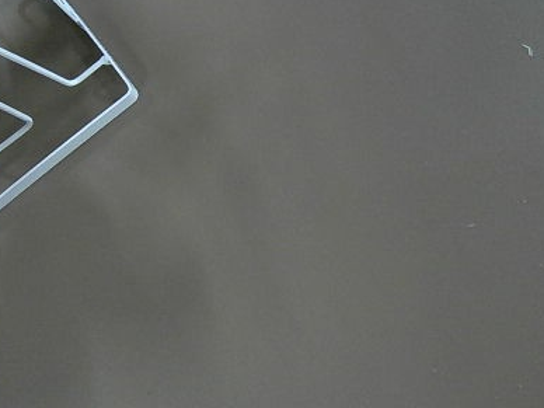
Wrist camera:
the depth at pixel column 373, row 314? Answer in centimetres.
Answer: 35.8 cm
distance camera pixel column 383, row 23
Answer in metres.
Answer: 0.374 m
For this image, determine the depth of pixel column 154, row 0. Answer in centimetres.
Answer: 38.9 cm
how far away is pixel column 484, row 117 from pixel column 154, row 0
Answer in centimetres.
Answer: 20.5 cm
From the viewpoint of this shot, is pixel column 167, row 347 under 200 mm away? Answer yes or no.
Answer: no
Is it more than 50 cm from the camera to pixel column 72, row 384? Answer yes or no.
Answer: no
